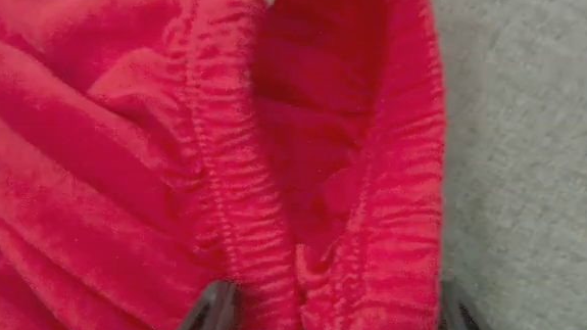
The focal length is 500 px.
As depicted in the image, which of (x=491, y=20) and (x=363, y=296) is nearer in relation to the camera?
(x=363, y=296)

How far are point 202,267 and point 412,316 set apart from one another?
0.146 ft

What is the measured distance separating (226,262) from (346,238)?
0.082ft

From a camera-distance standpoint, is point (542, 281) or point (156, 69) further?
point (156, 69)

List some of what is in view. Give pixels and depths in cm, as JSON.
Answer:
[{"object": "gathered elastic waistband", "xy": [319, 204], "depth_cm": 10.4}]

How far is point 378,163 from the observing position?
9.9cm

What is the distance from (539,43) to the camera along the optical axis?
111 millimetres

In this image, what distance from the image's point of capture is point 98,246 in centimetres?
10.4

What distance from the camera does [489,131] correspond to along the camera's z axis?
106 mm

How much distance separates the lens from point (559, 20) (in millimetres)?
112

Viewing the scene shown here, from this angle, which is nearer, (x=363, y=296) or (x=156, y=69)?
(x=363, y=296)

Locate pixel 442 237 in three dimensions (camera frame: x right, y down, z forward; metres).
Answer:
(0.030, 0.015, 0.099)

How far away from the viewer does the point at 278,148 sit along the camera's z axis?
10.8 cm

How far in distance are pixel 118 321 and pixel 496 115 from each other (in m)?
0.090

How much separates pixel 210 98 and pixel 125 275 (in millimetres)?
40

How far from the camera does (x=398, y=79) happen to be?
10.1 centimetres

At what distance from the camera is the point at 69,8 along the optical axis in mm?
124

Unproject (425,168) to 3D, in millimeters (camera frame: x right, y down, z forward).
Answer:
(25, 1, 94)
